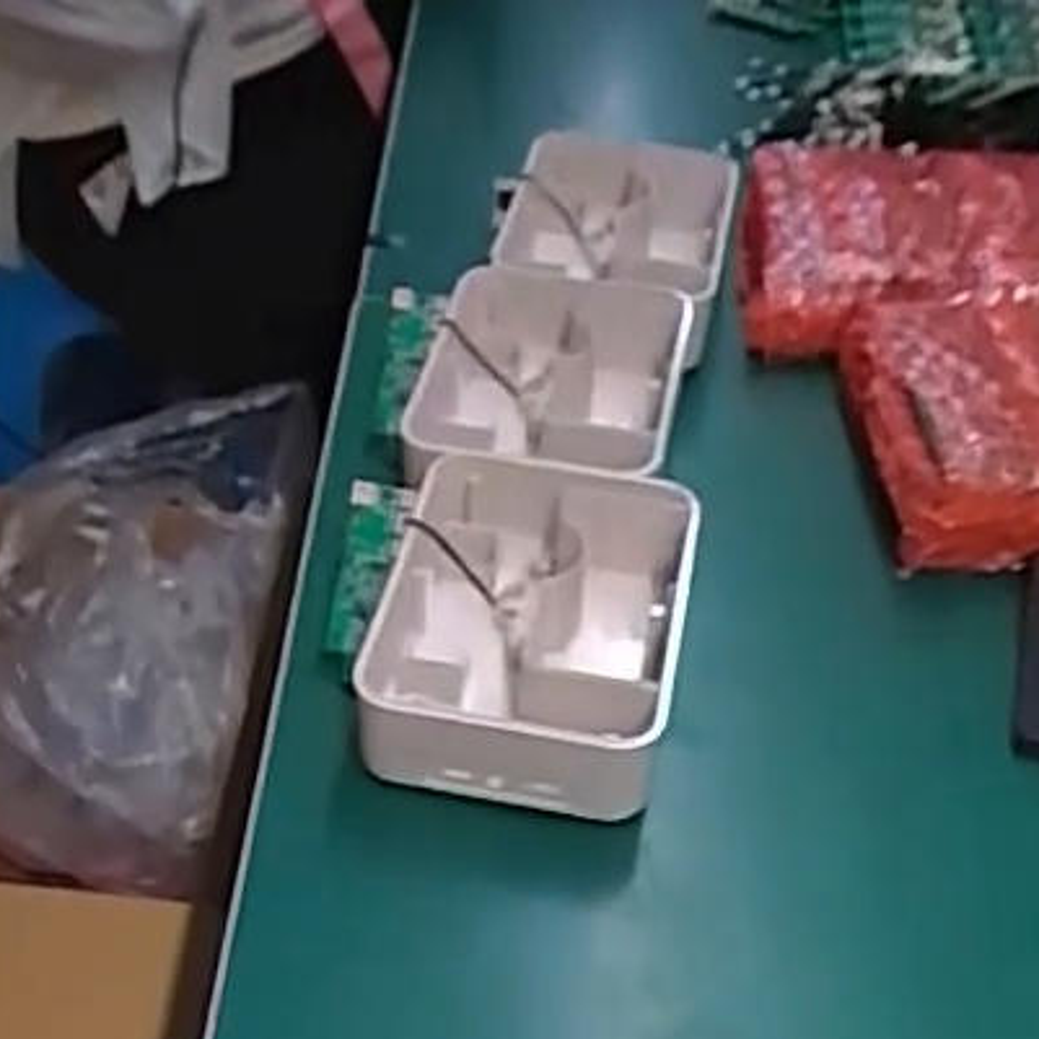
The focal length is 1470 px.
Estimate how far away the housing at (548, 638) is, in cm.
50.6
